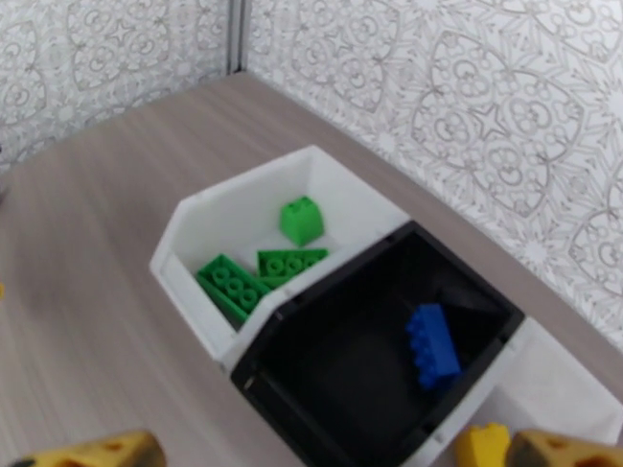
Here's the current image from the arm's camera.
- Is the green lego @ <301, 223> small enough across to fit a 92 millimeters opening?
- Yes
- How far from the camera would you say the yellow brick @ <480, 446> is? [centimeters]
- 24.8 centimeters
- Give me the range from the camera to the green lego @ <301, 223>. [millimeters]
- 376 millimeters
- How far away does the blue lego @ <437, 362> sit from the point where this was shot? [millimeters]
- 291 millimeters
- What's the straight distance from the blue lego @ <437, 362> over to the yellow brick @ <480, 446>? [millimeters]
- 74 millimeters
